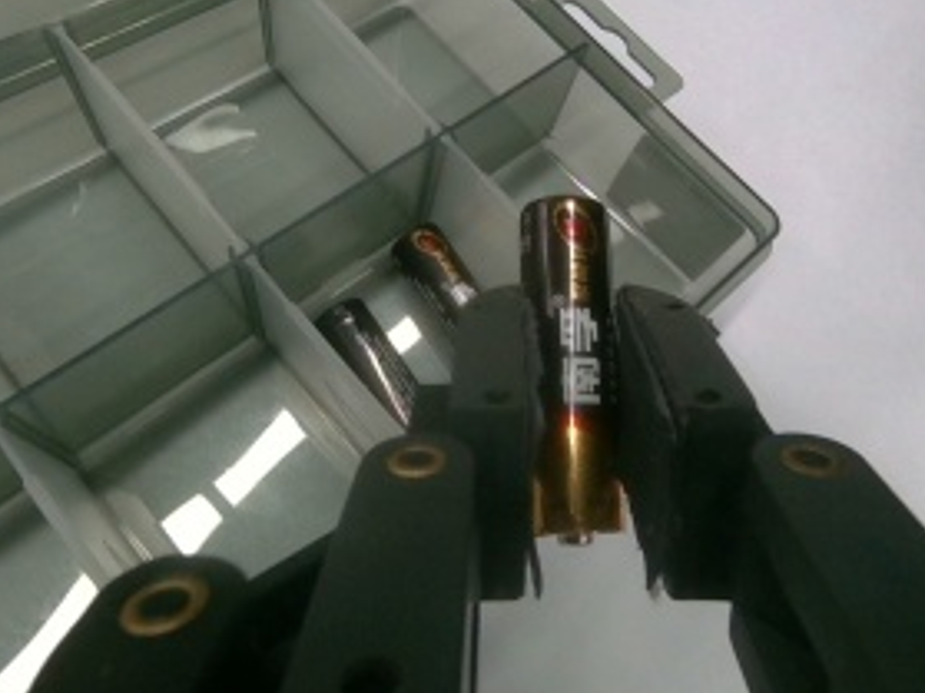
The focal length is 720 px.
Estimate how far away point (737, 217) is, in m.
0.171
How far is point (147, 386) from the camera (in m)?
0.146
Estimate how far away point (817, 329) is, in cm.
20.5
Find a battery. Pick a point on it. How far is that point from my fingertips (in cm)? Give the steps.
Where the fingertips would meet: pixel (562, 349), depth ≈ 11.4 cm
Battery: pixel (561, 220), depth ≈ 9.2 cm
Ahead = object depth − fingertip depth = 9.2 − 11.4 = -2.2 cm
Right of the fingertips ≈ -0.2 cm
Down from the fingertips ≈ -1.8 cm
Distance = √(ahead² + right² + down²) = √((-2.2)² + (-0.2)² + (-1.8)²) = 2.8 cm
